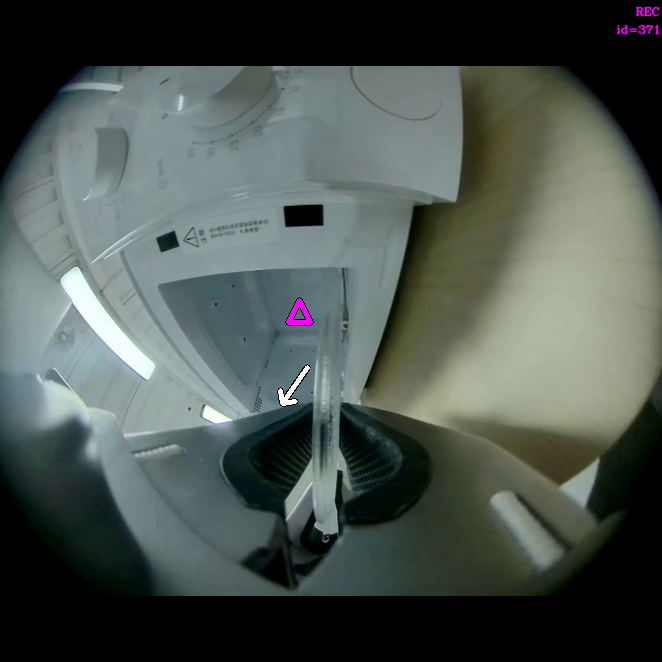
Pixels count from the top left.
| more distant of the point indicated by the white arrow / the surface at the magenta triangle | The surface at the magenta triangle |
